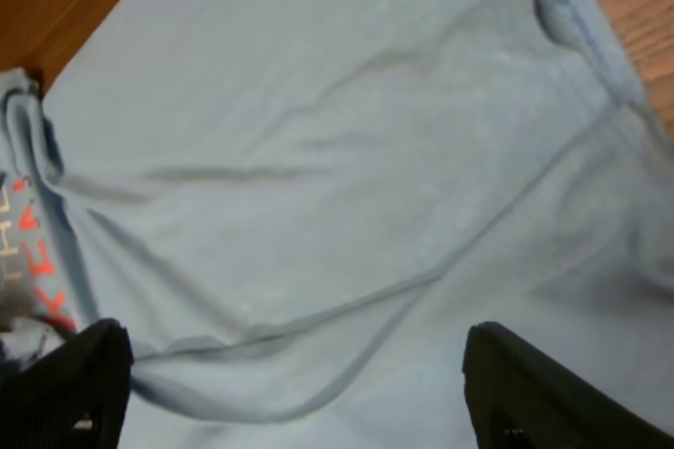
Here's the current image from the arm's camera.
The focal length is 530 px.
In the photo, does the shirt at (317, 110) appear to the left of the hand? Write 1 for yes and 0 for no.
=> 0
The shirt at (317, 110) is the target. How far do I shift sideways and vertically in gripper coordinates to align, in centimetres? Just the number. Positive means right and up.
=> (1.0, -2.5)
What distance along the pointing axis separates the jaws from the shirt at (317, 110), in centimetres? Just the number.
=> 19.9
